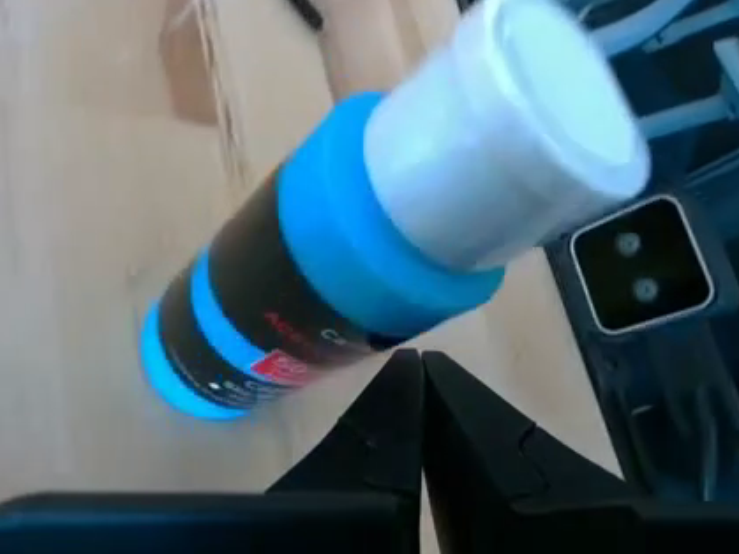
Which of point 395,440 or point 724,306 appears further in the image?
point 724,306

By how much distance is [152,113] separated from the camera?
14.5 cm

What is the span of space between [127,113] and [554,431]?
0.16 metres

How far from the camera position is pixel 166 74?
0.499ft

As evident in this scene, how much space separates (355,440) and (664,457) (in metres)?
0.19

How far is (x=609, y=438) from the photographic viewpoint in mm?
215

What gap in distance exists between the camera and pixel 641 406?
220mm

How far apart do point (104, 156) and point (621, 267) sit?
17.6 centimetres

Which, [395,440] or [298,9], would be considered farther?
[298,9]

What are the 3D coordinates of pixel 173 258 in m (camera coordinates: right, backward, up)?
(-0.046, -0.134, 0.004)

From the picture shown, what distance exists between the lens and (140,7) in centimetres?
15.5

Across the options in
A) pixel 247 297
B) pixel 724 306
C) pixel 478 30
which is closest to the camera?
pixel 478 30

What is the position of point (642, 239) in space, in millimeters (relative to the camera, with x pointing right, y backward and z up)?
(98, -206, 14)

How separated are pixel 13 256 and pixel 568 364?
0.18 m

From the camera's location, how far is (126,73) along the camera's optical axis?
0.14 m

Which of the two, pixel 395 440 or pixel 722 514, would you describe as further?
pixel 395 440

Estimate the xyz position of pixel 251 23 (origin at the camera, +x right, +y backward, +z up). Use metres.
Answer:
(-0.037, -0.180, 0.080)

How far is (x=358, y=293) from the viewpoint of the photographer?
0.07 meters

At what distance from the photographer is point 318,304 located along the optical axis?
0.241 feet

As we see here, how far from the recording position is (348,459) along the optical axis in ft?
0.21

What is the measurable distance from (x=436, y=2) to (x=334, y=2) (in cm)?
6.9

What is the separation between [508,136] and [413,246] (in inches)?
0.65

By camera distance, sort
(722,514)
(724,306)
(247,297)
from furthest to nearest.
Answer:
1. (724,306)
2. (247,297)
3. (722,514)
